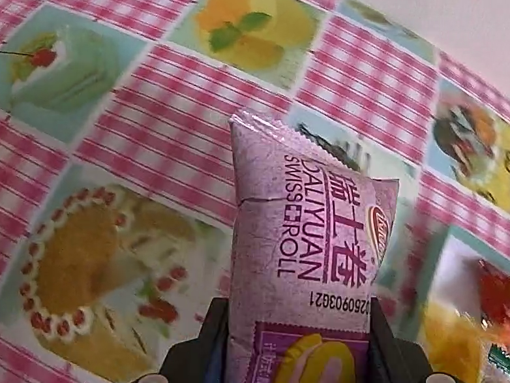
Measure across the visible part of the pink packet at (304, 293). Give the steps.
True span ≈ 3.5 cm
Edges: (230, 291), (370, 296)
Span in the image = √((370 − 230)² + (296 − 291)²) = 140 px
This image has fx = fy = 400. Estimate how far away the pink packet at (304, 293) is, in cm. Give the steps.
Distance = focal length × true span / span in the image = 400 × 3.5 / 140 = 10.0 cm
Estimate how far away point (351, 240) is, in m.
0.099
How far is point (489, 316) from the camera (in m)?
0.270
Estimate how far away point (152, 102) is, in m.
0.265
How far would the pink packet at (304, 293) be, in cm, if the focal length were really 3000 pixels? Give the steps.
Distance = focal length × true span / span in the image = 3000 × 3.5 / 140 = 75.0 cm
